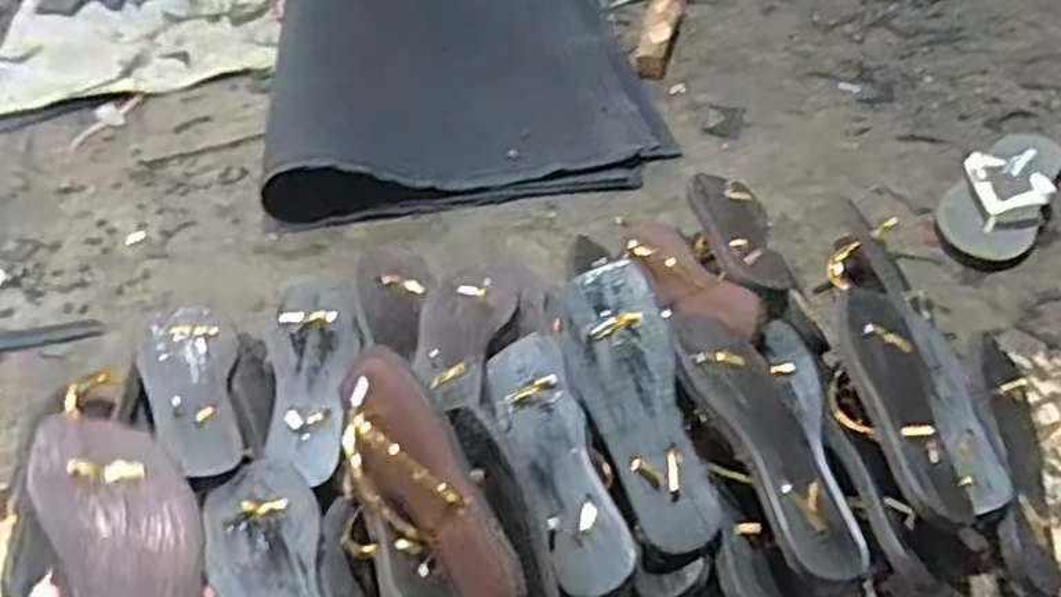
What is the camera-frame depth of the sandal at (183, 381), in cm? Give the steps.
Edges: (184, 307), (194, 478)
Physical size across the line of sight ~ 15.9 cm
Size in the image = sqrt((194 - 184)**2 + (478 - 307)**2) = 171 px
Focal length ~ 860 px
Distance from the camera = focal length * physical size / size in the image = 860 * 15.9 / 171 = 80.0 cm
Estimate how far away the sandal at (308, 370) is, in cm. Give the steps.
Edges: (351, 285), (308, 484)
Physical size across the line of sight ~ 19.3 cm
Size in the image = sqrt((351 - 308)**2 + (484 - 285)**2) = 204 px
Distance from the camera = focal length * physical size / size in the image = 860 * 19.3 / 204 = 81.4 cm
